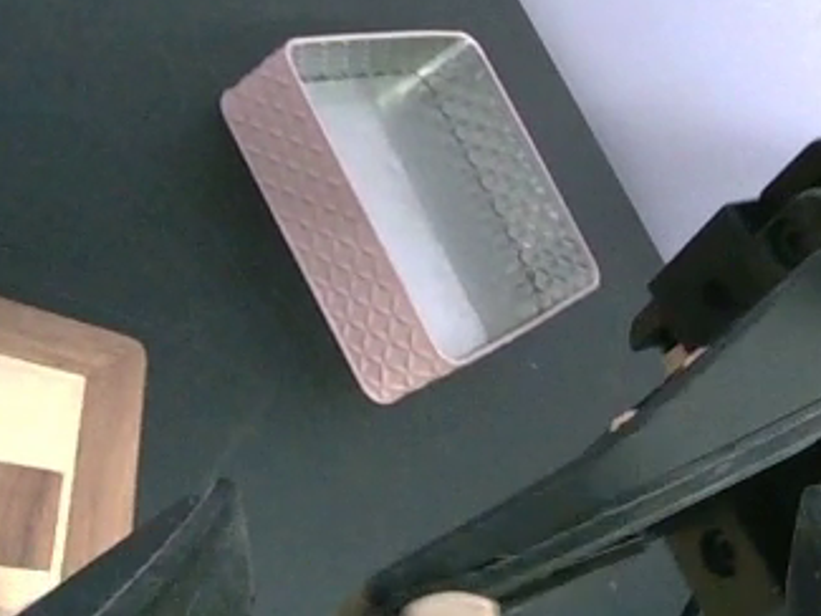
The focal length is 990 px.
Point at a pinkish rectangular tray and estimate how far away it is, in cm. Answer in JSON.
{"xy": [425, 220], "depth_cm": 56.9}
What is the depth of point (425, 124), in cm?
61.0
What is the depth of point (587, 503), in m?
0.111
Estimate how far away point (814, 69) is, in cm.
74.4
